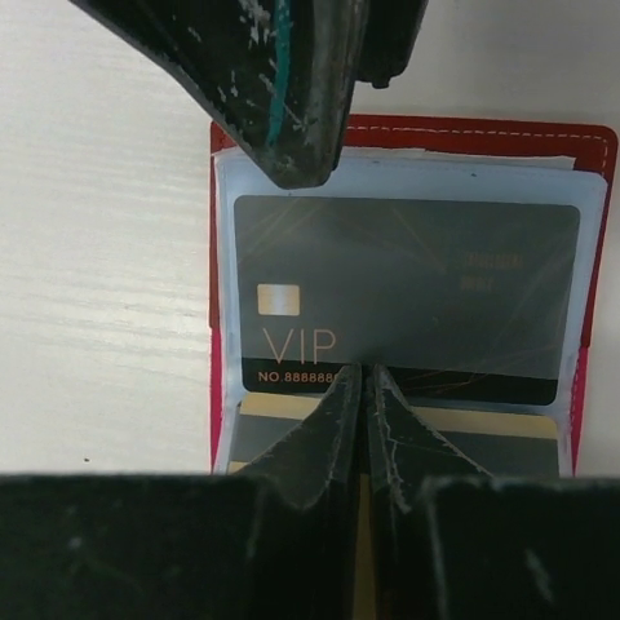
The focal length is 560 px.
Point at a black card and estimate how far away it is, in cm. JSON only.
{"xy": [407, 284], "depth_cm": 14.3}
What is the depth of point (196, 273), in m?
0.15
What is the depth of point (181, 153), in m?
0.15
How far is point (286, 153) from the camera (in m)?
0.09
